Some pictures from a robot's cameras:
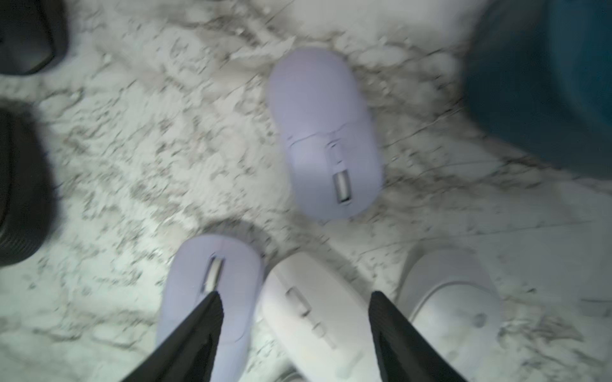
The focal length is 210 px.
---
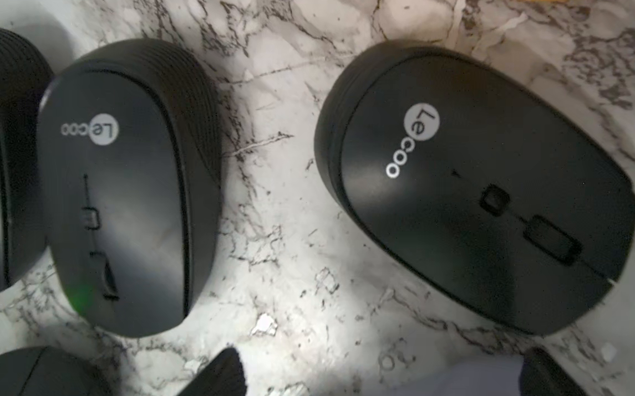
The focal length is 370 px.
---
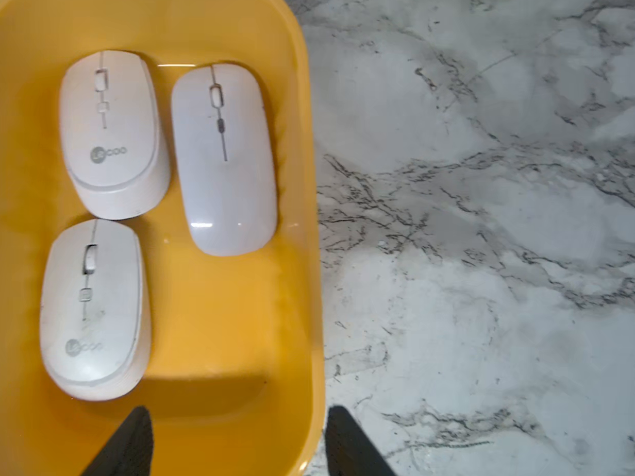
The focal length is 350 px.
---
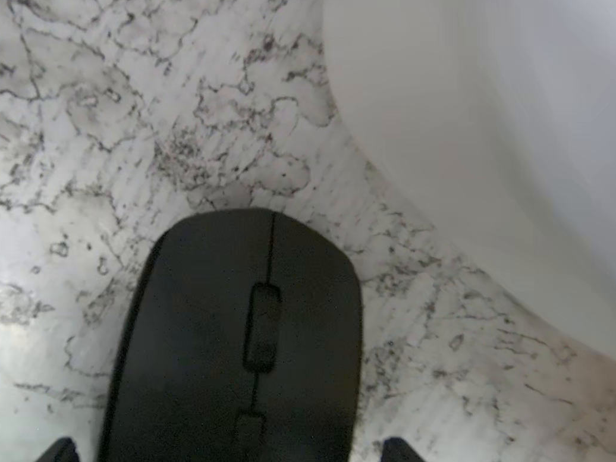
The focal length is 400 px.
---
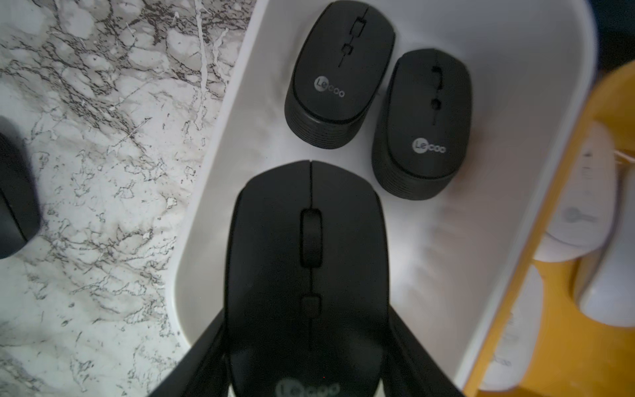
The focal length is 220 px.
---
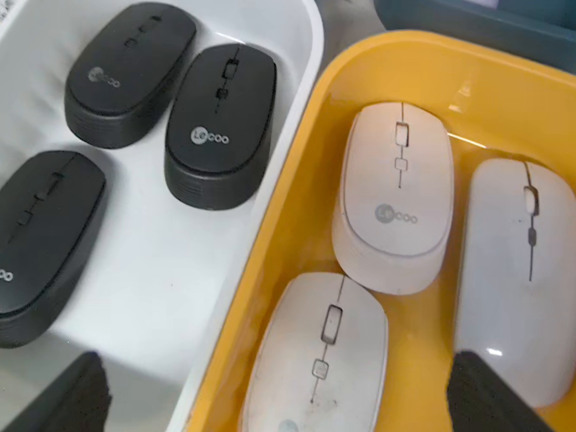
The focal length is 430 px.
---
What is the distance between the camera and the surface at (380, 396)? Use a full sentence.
Relative to the camera, the surface at (380, 396) sits at a depth of 21.0 cm.
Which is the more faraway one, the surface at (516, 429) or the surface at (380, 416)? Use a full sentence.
Between the surface at (516, 429) and the surface at (380, 416), the more distant from the lens is the surface at (380, 416).
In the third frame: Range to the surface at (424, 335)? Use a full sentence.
Seen from the camera, the surface at (424, 335) lies at a depth of 24.4 cm.
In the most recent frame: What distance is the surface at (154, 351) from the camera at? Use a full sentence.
Seen from the camera, the surface at (154, 351) lies at a depth of 24.2 cm.
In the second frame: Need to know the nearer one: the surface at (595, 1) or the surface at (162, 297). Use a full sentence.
Looking at the surface at (595, 1) and the surface at (162, 297), what sits nearer the lens is the surface at (595, 1).
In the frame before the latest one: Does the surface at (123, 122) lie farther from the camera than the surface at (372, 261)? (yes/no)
yes
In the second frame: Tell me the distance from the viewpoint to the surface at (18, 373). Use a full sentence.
The surface at (18, 373) lies at roughly 16.1 cm from the camera.
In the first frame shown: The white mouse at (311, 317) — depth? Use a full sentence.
Measured from the camera, the white mouse at (311, 317) is 13.4 cm away.
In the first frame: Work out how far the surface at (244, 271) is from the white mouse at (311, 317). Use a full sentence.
The distance of the surface at (244, 271) from the white mouse at (311, 317) is about 5.0 cm.
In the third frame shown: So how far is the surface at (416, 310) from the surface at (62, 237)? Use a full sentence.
Measured in 3D, the distance from the surface at (416, 310) to the surface at (62, 237) is 22.5 cm.
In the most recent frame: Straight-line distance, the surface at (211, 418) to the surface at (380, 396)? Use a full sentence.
The estimated distance from the surface at (380, 396) to the surface at (211, 418) is 7.8 cm.
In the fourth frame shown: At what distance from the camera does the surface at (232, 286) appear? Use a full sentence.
Judging by eye, the surface at (232, 286) is 8.9 cm from the camera.
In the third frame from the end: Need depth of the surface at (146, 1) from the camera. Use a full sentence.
Seen from the camera, the surface at (146, 1) lies at a depth of 9.3 cm.
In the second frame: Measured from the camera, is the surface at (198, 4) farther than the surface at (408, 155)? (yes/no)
yes
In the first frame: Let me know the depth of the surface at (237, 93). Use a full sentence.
The camera sees the surface at (237, 93) at a depth of 15.3 cm.
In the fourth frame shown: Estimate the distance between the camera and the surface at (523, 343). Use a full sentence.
The camera sees the surface at (523, 343) at a depth of 14.4 cm.
